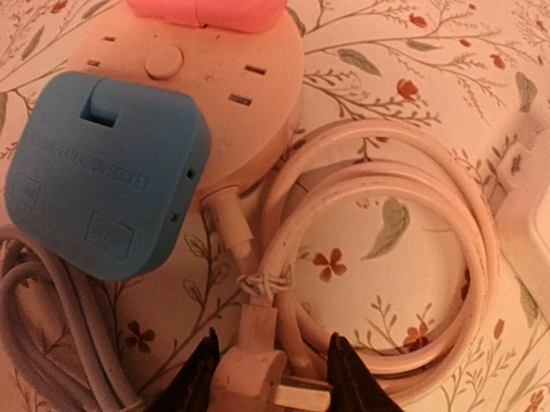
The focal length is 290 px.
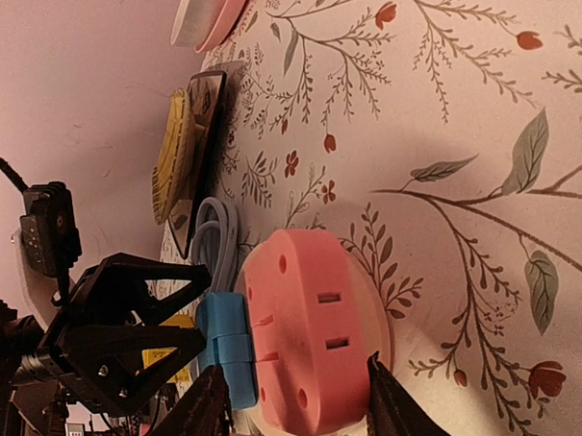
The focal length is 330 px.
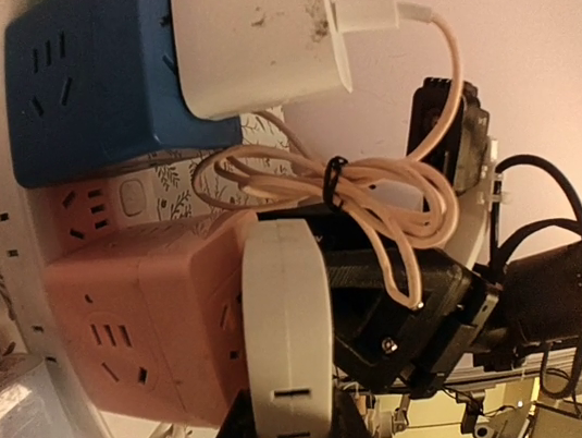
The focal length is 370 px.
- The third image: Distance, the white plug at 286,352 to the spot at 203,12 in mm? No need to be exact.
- 83 millimetres.
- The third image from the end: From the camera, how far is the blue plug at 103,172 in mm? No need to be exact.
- 66 millimetres.
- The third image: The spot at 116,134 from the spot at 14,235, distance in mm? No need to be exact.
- 61 millimetres.
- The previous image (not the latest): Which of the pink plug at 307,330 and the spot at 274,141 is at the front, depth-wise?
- The pink plug at 307,330.
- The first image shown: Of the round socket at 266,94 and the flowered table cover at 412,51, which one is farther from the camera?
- The flowered table cover.
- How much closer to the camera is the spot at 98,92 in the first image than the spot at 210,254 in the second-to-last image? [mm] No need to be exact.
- 207 millimetres.
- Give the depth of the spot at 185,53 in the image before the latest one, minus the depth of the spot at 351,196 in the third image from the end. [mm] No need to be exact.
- 430 millimetres.
